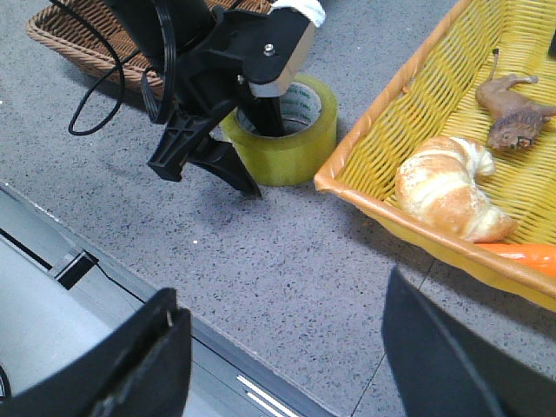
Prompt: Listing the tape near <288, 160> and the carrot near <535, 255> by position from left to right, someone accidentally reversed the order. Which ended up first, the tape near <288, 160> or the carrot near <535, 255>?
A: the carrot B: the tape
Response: A: the carrot

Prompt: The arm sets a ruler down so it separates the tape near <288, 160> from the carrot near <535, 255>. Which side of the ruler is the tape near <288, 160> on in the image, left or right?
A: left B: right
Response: A: left

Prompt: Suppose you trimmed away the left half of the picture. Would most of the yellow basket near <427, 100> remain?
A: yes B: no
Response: A: yes

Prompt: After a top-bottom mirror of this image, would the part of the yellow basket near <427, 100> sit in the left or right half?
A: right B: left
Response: A: right

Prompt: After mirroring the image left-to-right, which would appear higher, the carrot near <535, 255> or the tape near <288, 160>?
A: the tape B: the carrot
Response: A: the tape

